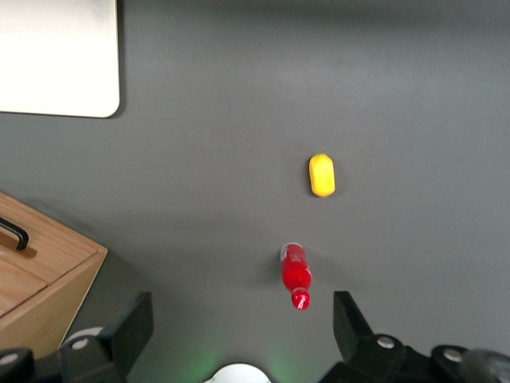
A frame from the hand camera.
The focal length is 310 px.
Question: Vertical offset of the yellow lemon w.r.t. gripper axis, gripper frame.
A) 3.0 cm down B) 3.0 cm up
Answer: B)

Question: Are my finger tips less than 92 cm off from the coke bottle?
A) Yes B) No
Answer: A)

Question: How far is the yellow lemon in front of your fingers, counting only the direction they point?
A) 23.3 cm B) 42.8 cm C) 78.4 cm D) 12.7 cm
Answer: B)

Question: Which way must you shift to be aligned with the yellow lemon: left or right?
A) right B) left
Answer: A)

